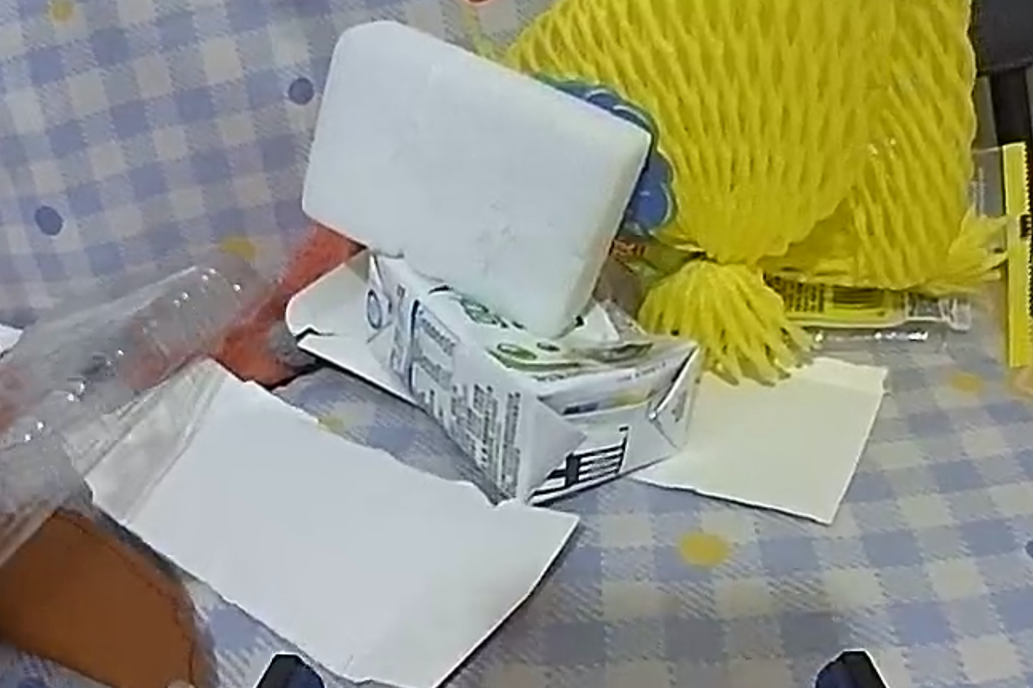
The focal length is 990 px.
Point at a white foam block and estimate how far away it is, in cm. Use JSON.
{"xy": [459, 165], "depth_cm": 29.8}
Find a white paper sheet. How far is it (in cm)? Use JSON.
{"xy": [379, 570], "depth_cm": 27.1}
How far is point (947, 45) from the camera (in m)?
0.264
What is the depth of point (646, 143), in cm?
28.4
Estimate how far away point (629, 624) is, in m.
0.256
